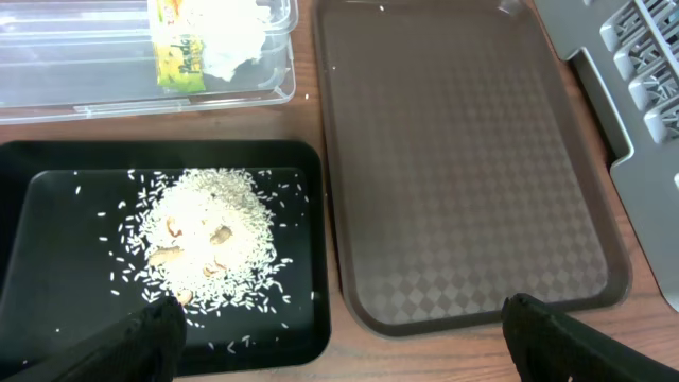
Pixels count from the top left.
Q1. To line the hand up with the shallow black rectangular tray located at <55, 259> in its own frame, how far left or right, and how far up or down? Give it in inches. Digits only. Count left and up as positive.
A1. (+9.5, -4.1)

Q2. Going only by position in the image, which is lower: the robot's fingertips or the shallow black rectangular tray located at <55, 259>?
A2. the robot's fingertips

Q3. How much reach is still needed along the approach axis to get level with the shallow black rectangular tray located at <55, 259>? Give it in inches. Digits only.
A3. 6.3

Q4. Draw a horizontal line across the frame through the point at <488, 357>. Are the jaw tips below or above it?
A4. above

